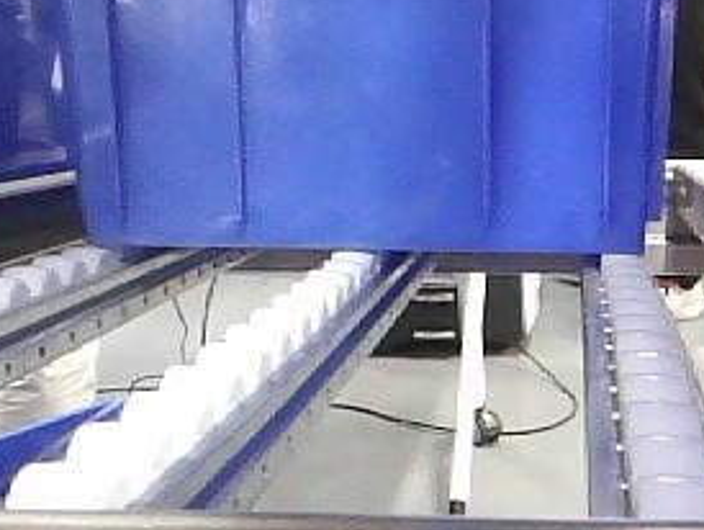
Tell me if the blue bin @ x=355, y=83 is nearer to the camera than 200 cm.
Yes.
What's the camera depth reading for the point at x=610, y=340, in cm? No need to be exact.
Roughly 52 cm from the viewpoint.
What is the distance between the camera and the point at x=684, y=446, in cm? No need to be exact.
The point at x=684, y=446 sits about 37 cm away.
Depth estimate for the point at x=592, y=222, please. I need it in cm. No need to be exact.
Roughly 70 cm.
